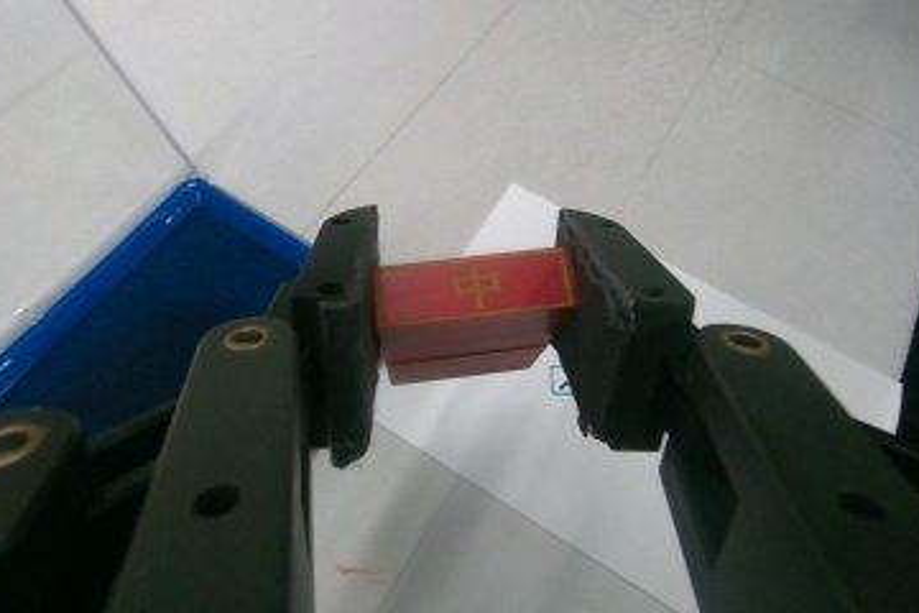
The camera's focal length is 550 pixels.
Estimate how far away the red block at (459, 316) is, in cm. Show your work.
Actual span ≈ 3.5 cm
Edge pixels: (379, 326), (575, 303)
Span in pixels = √((575 − 379)² + (326 − 303)²) = 197 px
Distance = focal length × actual span ÷ span in pixels = 550 × 3.5 ÷ 197 = 9.8 cm
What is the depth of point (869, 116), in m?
0.24
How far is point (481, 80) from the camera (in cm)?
23.5
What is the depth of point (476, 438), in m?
0.17
